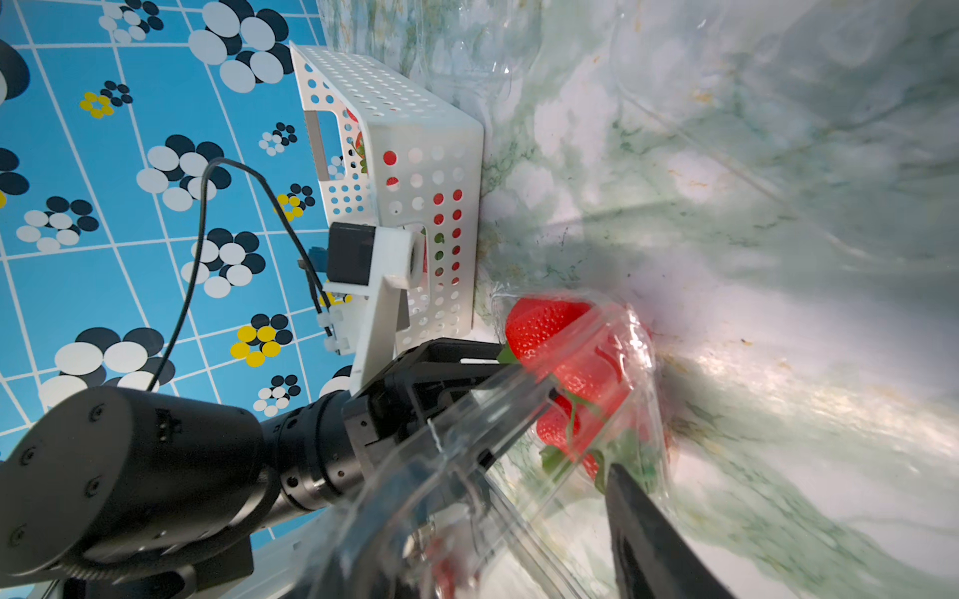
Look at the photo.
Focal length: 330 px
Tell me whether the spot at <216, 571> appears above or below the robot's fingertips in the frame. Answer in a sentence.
The spot at <216, 571> appears below the robot's fingertips in the frame.
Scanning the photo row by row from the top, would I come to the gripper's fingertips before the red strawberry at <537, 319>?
No.
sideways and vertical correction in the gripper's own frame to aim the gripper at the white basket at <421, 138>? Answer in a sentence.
Move the gripper 4.7 cm to the left and 7.6 cm up.
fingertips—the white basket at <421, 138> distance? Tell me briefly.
My estimate: 18.3 cm.
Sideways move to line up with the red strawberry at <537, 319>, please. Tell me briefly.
Looks like 2.0 cm to the right.
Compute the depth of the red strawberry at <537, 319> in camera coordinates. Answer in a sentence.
I'd estimate 16.7 cm.
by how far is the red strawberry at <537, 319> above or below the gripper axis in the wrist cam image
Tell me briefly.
Target offset 0.3 cm up.
